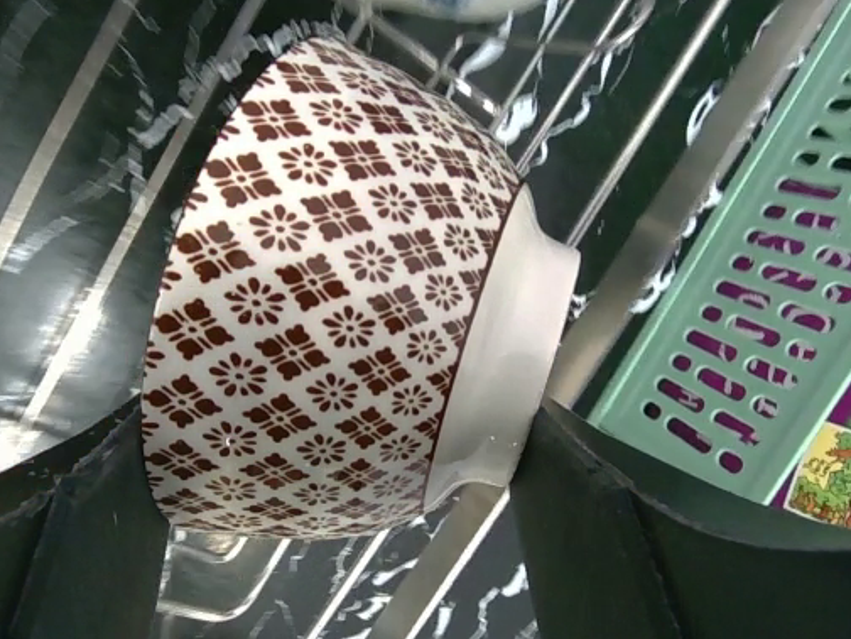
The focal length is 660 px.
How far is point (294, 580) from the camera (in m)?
0.30
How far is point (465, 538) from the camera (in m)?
0.32
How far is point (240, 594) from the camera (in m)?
0.29
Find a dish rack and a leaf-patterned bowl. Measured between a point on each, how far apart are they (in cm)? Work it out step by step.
Dish rack: at (473, 513), depth ≈ 31.3 cm
Leaf-patterned bowl: at (365, 296), depth ≈ 10.1 cm
Gap in the image plane ≈ 11.4 cm
Depth gap = 31.3 - 10.1 = 21.2 cm
Distance = sqrt(gap in the image plane^2 + depth gap^2) = sqrt(11.4^2 + 21.2^2) = 24.1 cm
